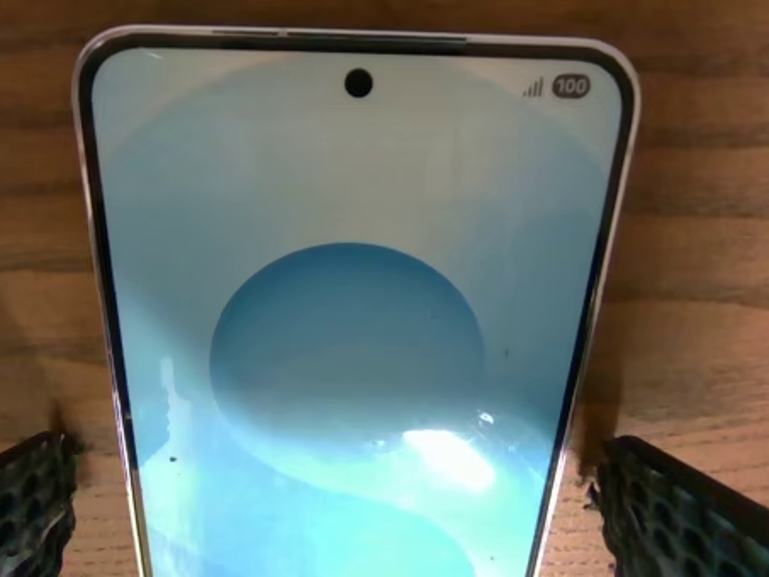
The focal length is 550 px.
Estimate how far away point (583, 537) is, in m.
0.105
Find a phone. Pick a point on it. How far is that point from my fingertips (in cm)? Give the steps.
Where the fingertips would meet: pixel (328, 468), depth ≈ 9.5 cm
Phone: pixel (353, 184), depth ≈ 7.5 cm
Forward = object depth − fingertip depth = 7.5 − 9.5 = -2.0 cm
Right of the fingertips ≈ 0.4 cm
Down from the fingertips ≈ -4.6 cm
Total distance = √(forward² + right² + down²) = √((-2.0)² + 0.4² + (-4.6)²) = 5.0 cm
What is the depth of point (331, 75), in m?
0.070
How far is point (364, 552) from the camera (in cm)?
9.6
